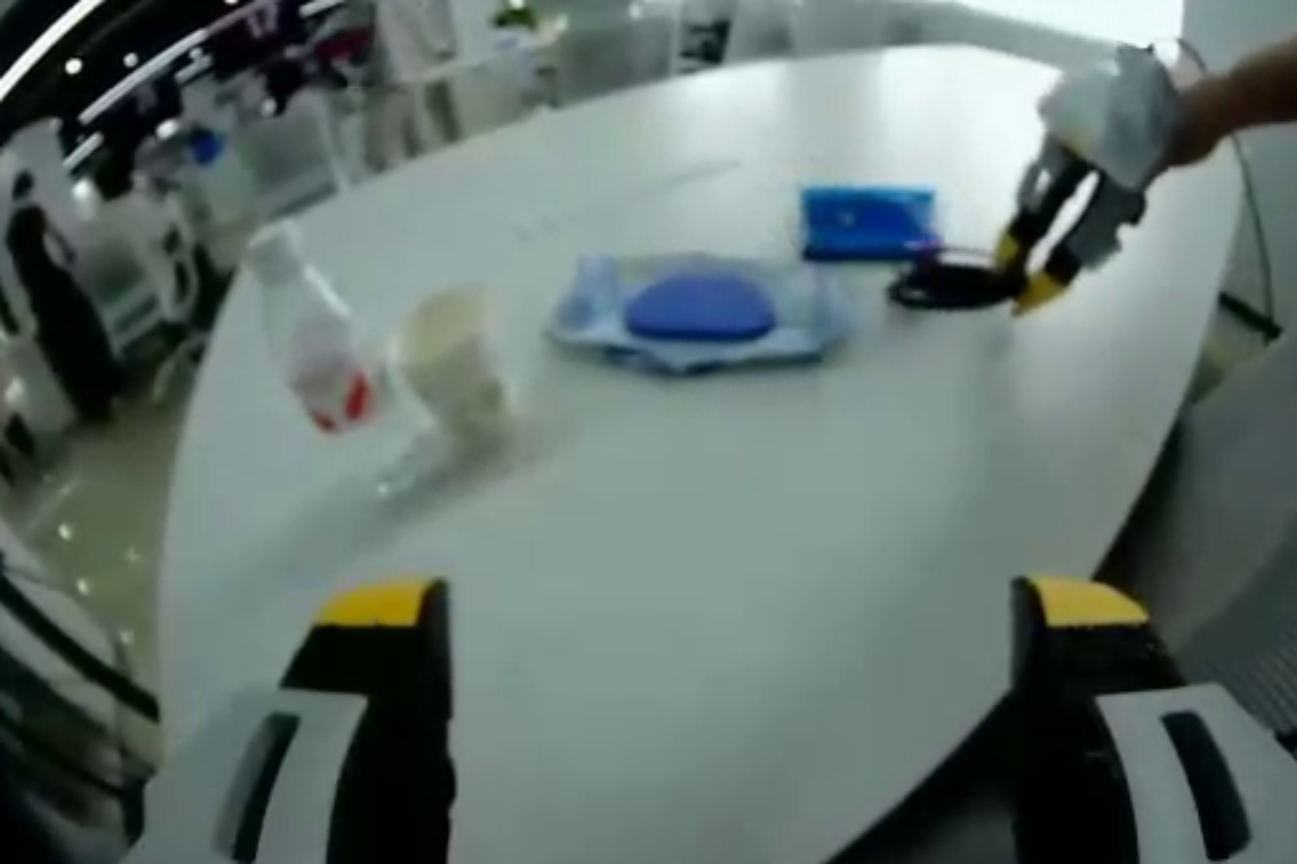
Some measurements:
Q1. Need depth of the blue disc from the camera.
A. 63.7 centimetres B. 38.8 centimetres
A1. B. 38.8 centimetres

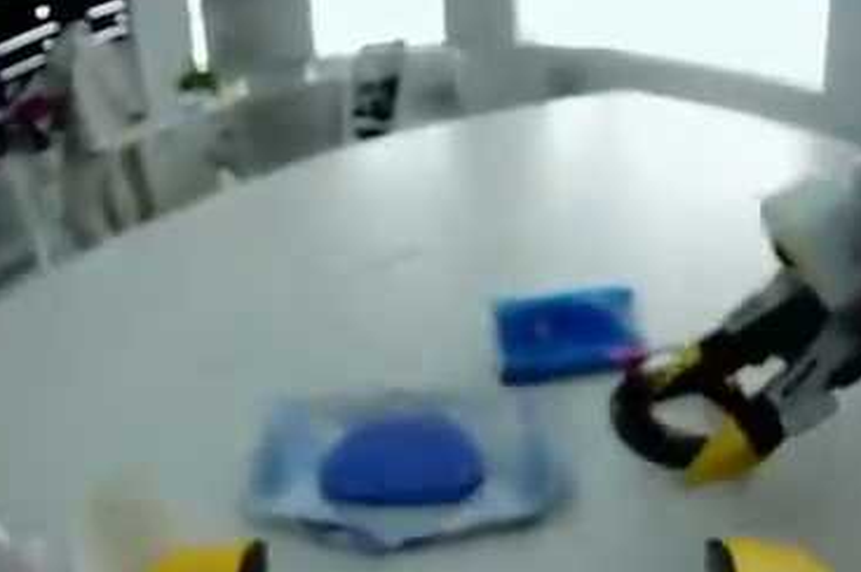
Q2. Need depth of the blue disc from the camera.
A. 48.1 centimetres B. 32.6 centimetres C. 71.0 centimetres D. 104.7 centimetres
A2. B. 32.6 centimetres

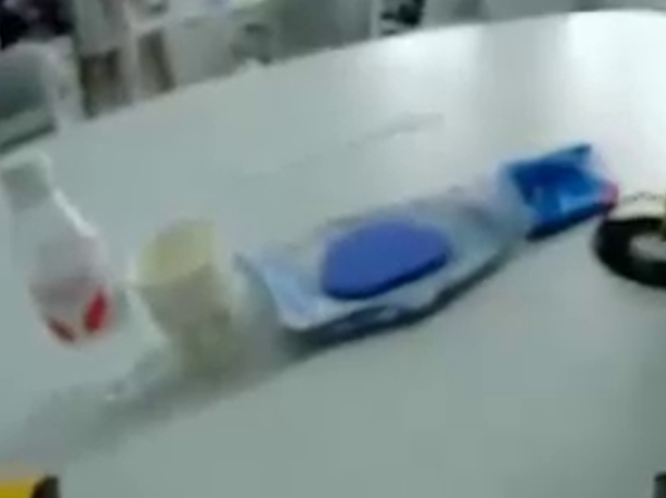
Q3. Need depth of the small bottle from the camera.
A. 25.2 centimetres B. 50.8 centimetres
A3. A. 25.2 centimetres

